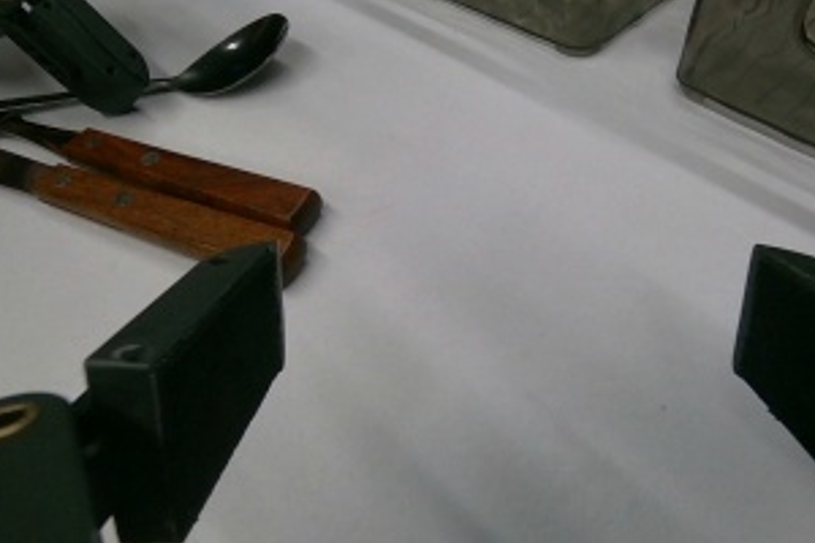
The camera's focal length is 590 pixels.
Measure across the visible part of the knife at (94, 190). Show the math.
Real span ≈ 1.5 cm
Edge pixels: (86, 219), (100, 174)
Span in the image = √((100 − 86)² + (219 − 174)²) = 47 px
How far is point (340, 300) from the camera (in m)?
0.160
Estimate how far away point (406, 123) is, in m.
0.208
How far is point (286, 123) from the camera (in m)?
0.213
